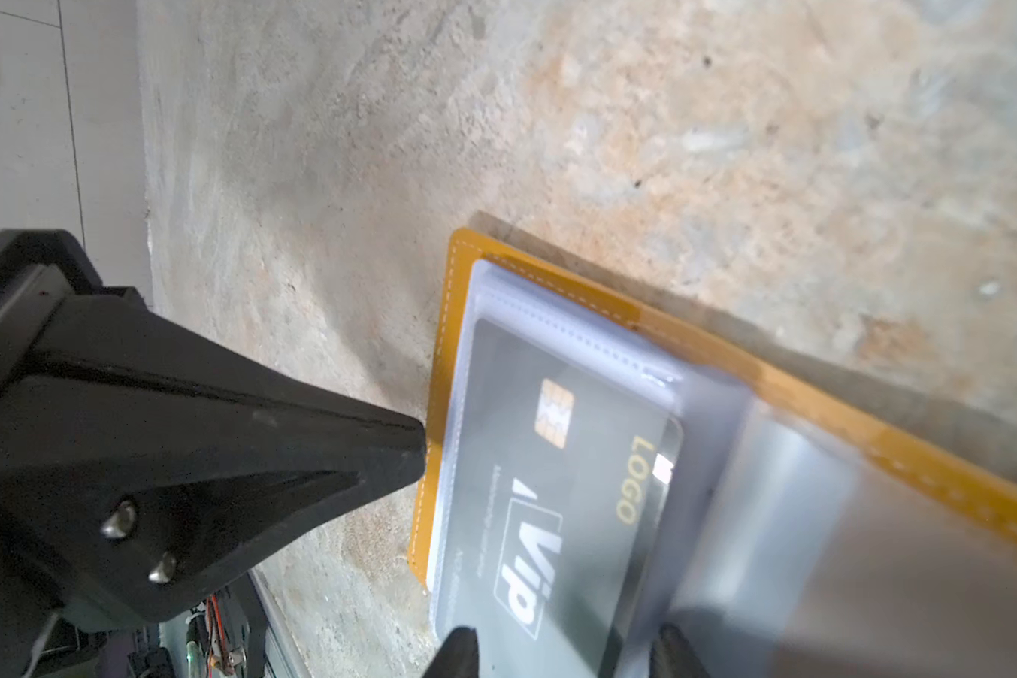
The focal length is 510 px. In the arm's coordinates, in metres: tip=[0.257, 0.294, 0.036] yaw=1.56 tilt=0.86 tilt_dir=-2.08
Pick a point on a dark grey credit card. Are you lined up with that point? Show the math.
Dark grey credit card: pixel (562, 506)
Where the gripper would land if lowered straight down: (574, 640)
Offset right in the image ≈ -0.003 m
Offset up in the image ≈ 0.024 m
Image right, in the arm's axes = (cos(yaw), sin(yaw)) = (cos(1.56), sin(1.56)) = (0.011, 1.000)
Image up, in the arm's axes = (-sin(yaw), cos(yaw)) = (-1.000, 0.011)
Move = offset right × image right + offset up × image up = -0.003 × (0.011, 1.000) + 0.024 × (-1.000, 0.011) = (-0.024, -0.003) m
New position = tip + move = (0.257, 0.294) + (-0.024, -0.003) = (0.233, 0.291) m
Length of the move = √((-0.024)² + (-0.003)²) = 0.024 m
Lined up (within 0.02 m)? 0.024 ≥ 0.02, so no
